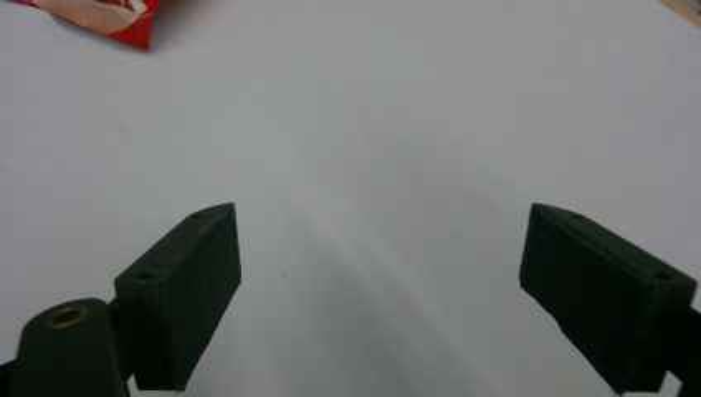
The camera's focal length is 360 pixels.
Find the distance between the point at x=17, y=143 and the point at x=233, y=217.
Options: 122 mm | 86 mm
122 mm
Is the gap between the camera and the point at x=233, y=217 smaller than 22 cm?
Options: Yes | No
Yes
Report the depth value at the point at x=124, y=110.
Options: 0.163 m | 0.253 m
0.163 m
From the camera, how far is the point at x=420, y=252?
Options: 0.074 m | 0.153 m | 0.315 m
0.153 m
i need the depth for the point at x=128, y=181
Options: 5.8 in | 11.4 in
5.8 in
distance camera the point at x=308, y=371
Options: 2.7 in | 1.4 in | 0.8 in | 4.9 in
4.9 in
